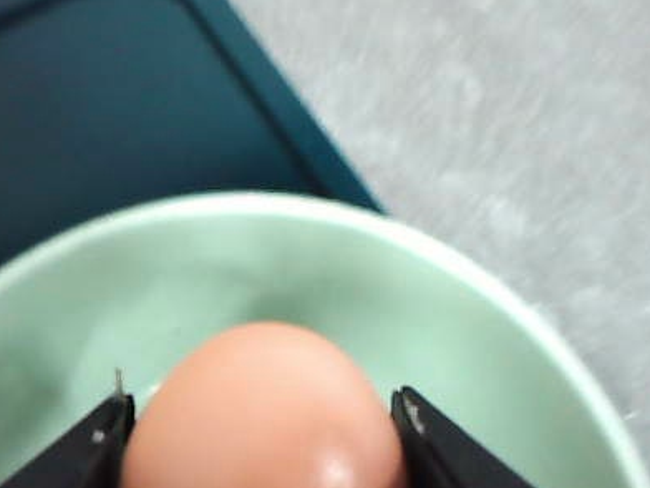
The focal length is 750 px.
Please identify which of the point at (443, 117) and the point at (121, 128) is nearest the camera. Tell me briefly.
It looks like the point at (121, 128) is nearer.

The point at (400, 339) and the point at (647, 316): how much farther off is the second one? Tell me briefly.
Roughly 6.8 cm farther from the camera.

The point at (121, 128) to the point at (400, 339), how far? Tell me briefly.
I'd say 9.3 cm.

What's the distance between the point at (601, 95) and the point at (521, 266)? Tell me briefly.
About 6.5 cm, straight-line.

What distance separates the point at (601, 95) from the camera? Tell me briefly.
23.9 cm or so.

